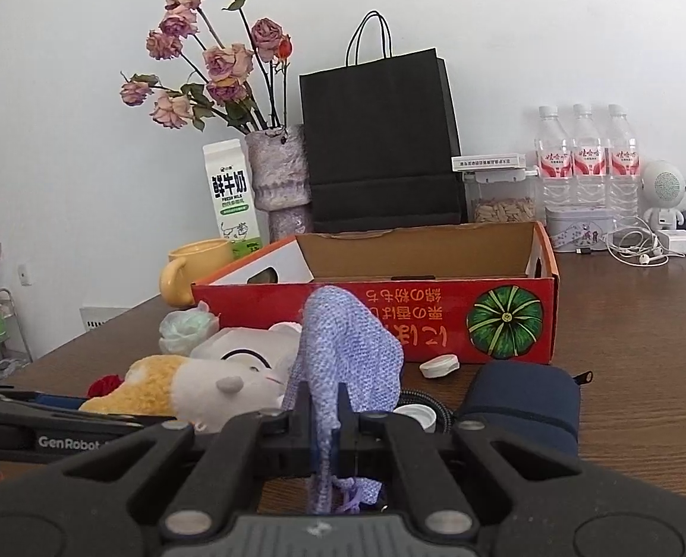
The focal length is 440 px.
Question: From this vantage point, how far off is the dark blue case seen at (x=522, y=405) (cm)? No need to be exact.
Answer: The depth is 21 centimetres.

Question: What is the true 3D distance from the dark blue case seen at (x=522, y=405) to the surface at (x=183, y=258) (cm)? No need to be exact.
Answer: Best guess: 49 centimetres.

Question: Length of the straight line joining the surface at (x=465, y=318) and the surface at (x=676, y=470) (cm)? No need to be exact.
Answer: Around 19 centimetres, point to point.

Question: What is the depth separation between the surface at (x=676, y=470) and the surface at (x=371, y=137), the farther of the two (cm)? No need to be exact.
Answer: by 52 centimetres

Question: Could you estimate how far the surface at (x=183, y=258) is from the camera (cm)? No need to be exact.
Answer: That's 58 centimetres.

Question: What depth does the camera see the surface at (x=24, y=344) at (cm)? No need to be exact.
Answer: Looks like 155 centimetres.

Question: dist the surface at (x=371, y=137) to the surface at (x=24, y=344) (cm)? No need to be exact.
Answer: They're about 174 centimetres apart.

